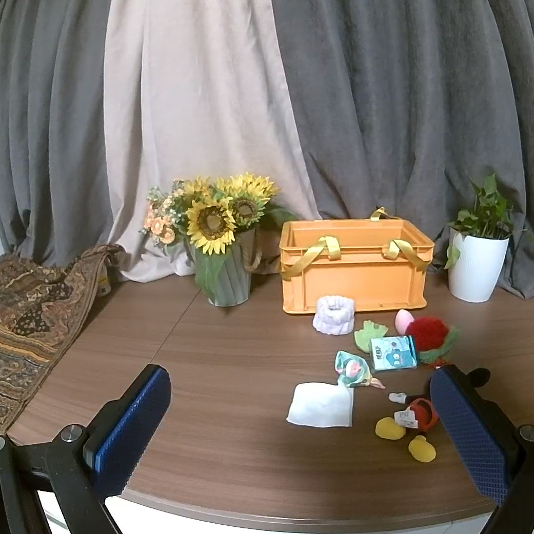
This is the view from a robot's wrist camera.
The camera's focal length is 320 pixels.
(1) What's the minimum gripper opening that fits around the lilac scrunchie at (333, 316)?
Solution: 6.9 centimetres
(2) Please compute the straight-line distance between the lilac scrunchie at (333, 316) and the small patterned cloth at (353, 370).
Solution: 12.9 centimetres
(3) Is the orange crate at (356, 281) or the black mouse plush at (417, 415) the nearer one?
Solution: The black mouse plush
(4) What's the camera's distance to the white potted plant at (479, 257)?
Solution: 57.1 centimetres
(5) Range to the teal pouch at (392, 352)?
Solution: 44.6 centimetres
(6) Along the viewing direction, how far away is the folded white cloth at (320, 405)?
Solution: 39.8 centimetres
